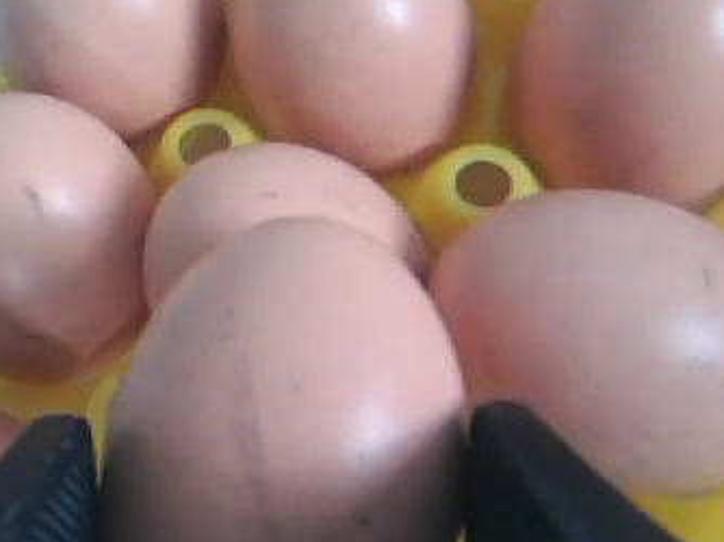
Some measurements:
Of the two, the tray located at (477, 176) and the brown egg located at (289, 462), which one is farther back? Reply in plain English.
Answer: The tray is farther.
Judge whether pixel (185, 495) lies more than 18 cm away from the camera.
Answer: No
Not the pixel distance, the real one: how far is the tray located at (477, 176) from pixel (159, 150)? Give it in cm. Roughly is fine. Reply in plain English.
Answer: approx 5 cm
